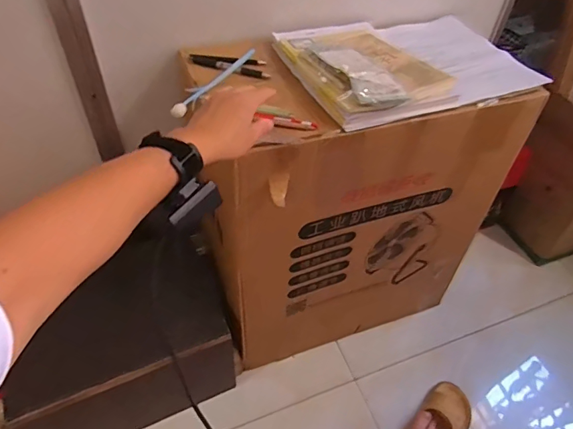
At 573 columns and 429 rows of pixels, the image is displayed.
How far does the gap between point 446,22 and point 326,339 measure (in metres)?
0.809

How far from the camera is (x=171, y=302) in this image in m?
1.024

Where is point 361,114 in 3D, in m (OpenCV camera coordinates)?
(0.110, -0.146, 0.642)

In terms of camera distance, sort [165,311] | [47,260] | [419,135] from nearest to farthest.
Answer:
1. [47,260]
2. [419,135]
3. [165,311]

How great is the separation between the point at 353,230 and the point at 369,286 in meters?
0.247

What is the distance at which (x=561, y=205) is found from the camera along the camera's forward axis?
4.027 ft

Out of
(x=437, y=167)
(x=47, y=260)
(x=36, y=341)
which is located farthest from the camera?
(x=36, y=341)

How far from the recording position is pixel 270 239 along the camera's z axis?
0.772 metres

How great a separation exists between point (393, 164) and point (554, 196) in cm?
76.4

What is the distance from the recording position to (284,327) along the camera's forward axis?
102.5cm

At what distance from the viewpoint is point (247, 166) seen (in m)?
0.625

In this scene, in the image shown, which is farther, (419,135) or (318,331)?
(318,331)

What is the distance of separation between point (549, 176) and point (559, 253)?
0.939 ft

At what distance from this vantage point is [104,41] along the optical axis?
777mm

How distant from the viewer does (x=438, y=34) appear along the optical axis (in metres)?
0.887

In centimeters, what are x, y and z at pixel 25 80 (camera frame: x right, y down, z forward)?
(-42.5, -21.9, 74.4)

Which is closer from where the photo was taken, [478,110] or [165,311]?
[478,110]

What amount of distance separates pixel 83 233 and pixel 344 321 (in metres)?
0.892

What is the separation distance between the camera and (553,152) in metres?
1.240

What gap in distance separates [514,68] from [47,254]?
0.839 meters

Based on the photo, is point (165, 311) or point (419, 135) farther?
point (165, 311)

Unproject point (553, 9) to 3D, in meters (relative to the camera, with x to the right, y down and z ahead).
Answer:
(0.939, -0.722, 1.508)

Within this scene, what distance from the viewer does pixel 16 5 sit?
2.208 ft
